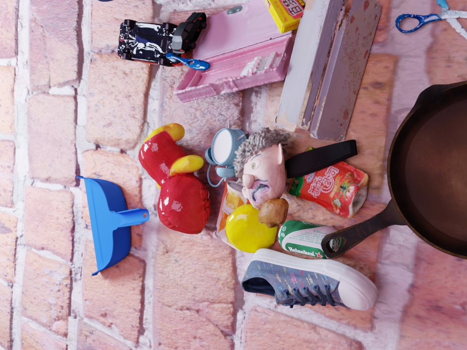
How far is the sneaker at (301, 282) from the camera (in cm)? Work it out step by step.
Edge pixels: (245, 272), (377, 295)
Actual size across the line of sight ≈ 21.2 cm
Size in pixels = √((377 − 245)² + (295 − 272)²) = 134 px
Focal length ≈ 450 px
Depth = focal length × actual size ÷ size in pixels = 450 × 21.2 ÷ 134 = 71.2 cm
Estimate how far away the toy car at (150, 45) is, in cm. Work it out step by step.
Edge pixels: (118, 39), (171, 44)
Actual size across the line of sight ≈ 10.8 cm
Size in pixels = √((171 − 118)² + (44 − 39)²) = 53 px
Depth = focal length × actual size ÷ size in pixels = 450 × 10.8 ÷ 53 = 91.7 cm
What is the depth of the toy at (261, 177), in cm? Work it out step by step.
Edge pixels: (268, 127), (266, 226)
Actual size across the line of sight ≈ 16.2 cm
Size in pixels = √((268 − 266)² + (226 − 127)²) = 99 px
Depth = focal length × actual size ÷ size in pixels = 450 × 16.2 ÷ 99 = 73.6 cm
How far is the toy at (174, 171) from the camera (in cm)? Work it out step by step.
Edge pixels: (160, 126), (197, 233)
Actual size across the line of sight ≈ 21.9 cm
Size in pixels = √((197 − 160)² + (233 − 126)²) = 113 px
Depth = focal length × actual size ÷ size in pixels = 450 × 21.9 ÷ 113 = 87.2 cm
